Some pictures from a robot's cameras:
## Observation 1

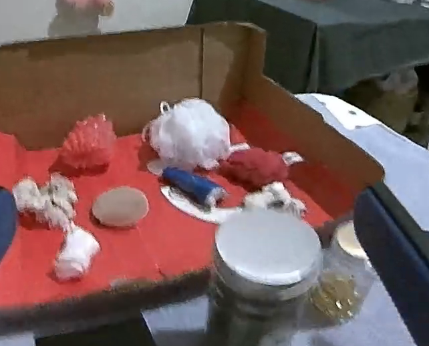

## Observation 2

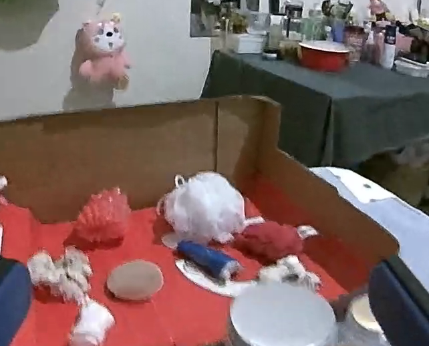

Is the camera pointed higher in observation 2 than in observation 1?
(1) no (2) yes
(2)

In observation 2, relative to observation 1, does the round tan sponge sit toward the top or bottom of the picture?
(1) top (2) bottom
(2)

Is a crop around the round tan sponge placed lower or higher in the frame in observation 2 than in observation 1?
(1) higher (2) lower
(2)

